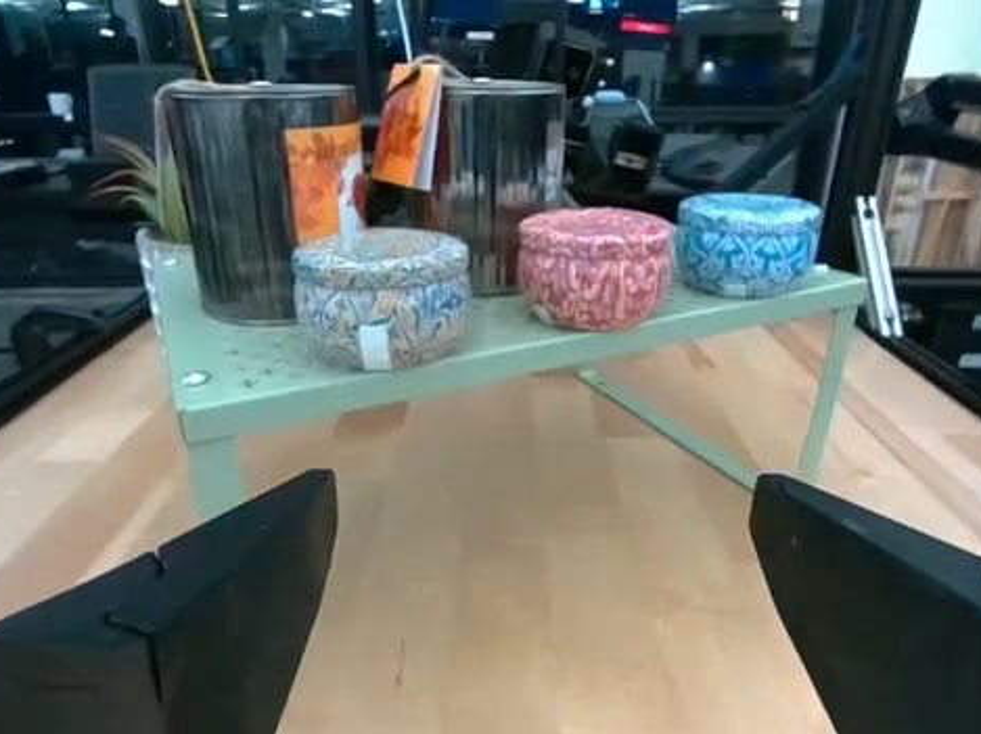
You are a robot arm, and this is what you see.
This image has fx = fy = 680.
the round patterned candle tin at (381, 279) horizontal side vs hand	left
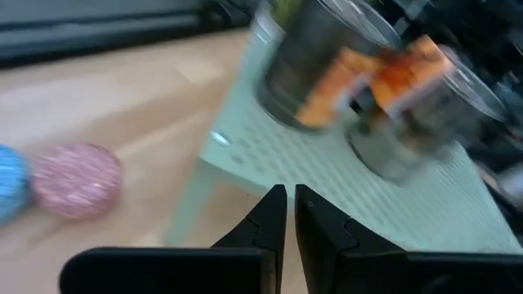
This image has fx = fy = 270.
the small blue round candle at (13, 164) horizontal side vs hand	left
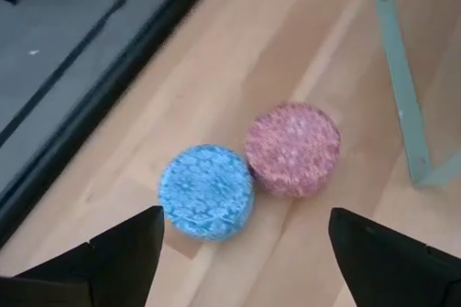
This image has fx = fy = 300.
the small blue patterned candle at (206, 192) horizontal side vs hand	left
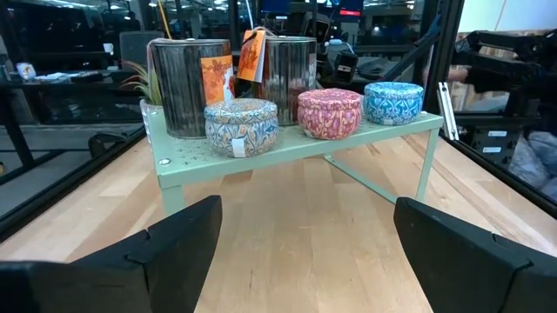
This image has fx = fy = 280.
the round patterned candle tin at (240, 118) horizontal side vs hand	left
